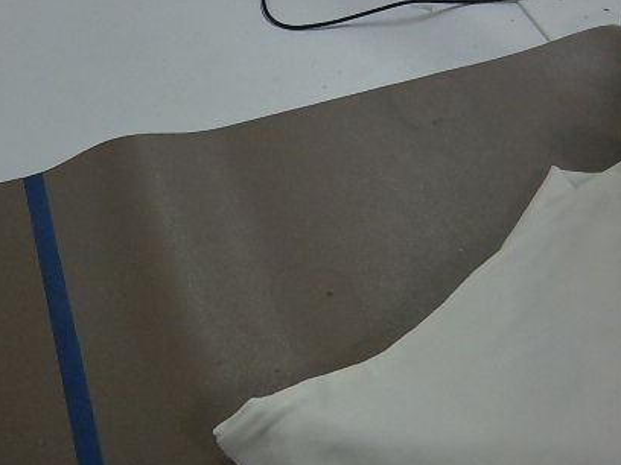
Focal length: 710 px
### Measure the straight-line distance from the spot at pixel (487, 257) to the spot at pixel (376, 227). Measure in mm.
Roughly 55 mm

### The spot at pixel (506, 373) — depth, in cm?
Roughly 31.3 cm

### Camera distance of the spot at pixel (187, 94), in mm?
Roughly 545 mm

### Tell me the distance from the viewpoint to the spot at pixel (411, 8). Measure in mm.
Roughly 615 mm

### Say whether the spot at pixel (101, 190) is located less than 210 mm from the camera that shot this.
No

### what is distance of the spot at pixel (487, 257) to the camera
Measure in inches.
Roughly 13.7 in

